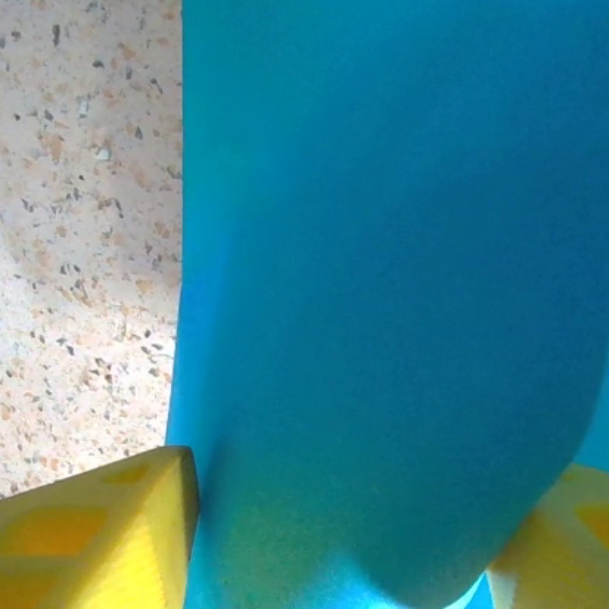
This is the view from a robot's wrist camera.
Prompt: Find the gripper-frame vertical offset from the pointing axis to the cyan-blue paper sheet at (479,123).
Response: up by 0.052 meters

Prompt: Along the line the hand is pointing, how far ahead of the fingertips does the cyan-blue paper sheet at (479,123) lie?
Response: around 0.019 meters

